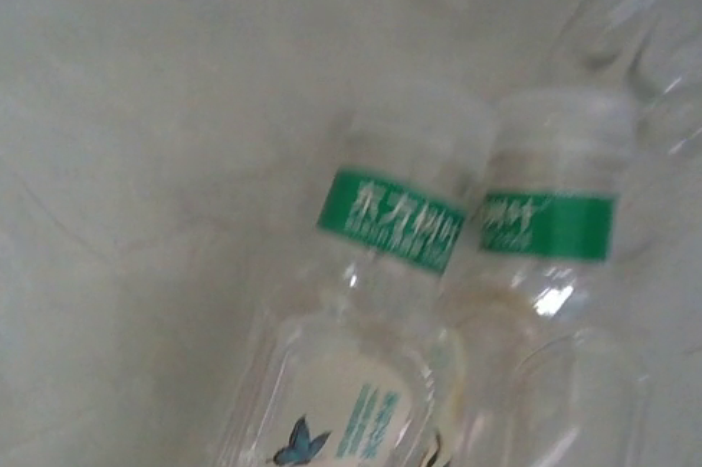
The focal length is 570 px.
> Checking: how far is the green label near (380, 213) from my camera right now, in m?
0.147 metres.
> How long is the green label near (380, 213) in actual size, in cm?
3.7 centimetres.
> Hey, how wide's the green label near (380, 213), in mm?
18 millimetres.
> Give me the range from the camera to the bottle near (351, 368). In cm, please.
13.9 centimetres.
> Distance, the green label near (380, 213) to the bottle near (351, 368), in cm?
4.1 centimetres.
